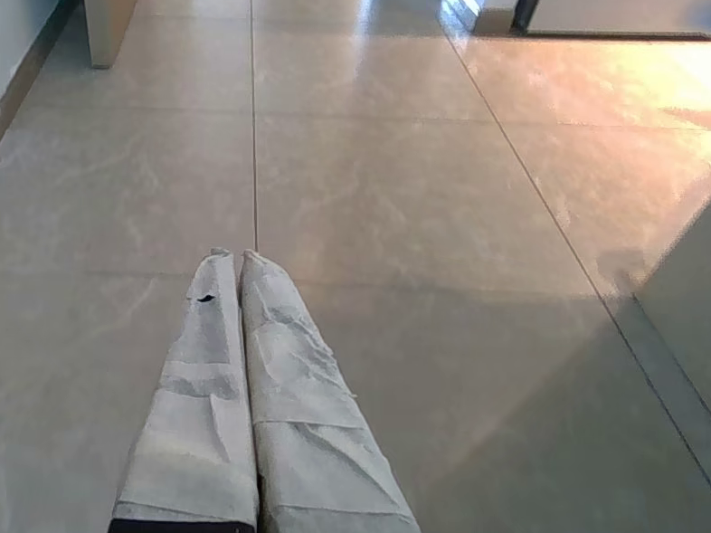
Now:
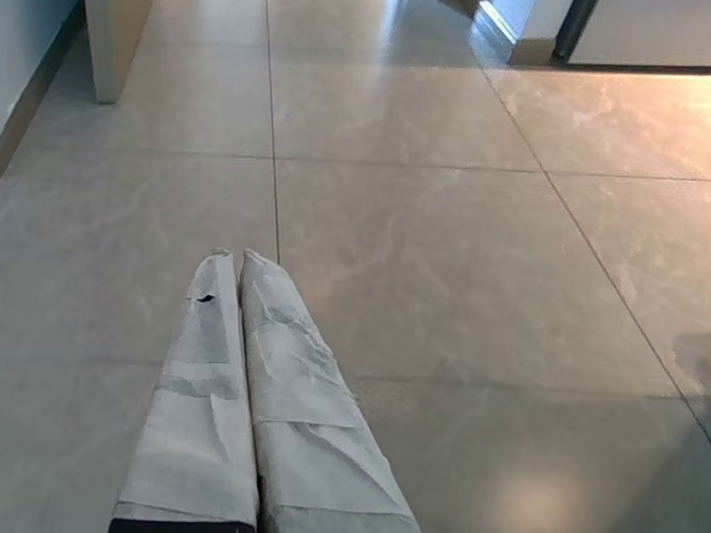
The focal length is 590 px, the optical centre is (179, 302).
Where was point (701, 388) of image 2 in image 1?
[617, 291]
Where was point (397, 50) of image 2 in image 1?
[371, 22]
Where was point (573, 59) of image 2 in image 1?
[531, 28]
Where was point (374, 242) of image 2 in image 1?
[341, 180]
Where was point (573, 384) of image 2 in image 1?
[507, 289]
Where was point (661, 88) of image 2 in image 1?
[611, 53]
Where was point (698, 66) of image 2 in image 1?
[645, 34]
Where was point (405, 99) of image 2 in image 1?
[375, 64]
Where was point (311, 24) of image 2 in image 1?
[292, 0]
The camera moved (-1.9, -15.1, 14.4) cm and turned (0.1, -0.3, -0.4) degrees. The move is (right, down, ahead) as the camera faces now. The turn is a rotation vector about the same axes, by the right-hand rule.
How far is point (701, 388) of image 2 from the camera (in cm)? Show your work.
Same point in image 1: (617, 291)
Lens distortion: small
Without the rotation = (617, 291) rotated by (-0.1, 0.3, 0.4) degrees = (622, 295)
Disparity in y = 295 - 388 = -93 px
Pixels from centre = 295 - 302 = -7 px
Depth = (focal length * move down - pixels from centre * move ahead) / disparity = (590 * (-15.1) - (-7) * 14.4) / (-93) = (-8909 - (-100.8)) / (-93) = -8808.2 / (-93) = 94.7 cm
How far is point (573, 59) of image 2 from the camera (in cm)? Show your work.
Same point in image 1: (531, 28)
Lens distortion: small
Without the rotation = (531, 28) rotated by (-0.1, 0.3, 0.4) degrees = (537, 31)
Disparity in x = 537 - 573 = -36 px
Pixels from centre = 537 - 179 = 358 px
Depth = (focal length * move right - pixels from centre * move ahead) / disparity = (590 * (-1.9) - 358 * 14.4) / (-36) = (-1121 - 5155.2) / (-36) = -6276.2 / (-36) = 174.3 cm
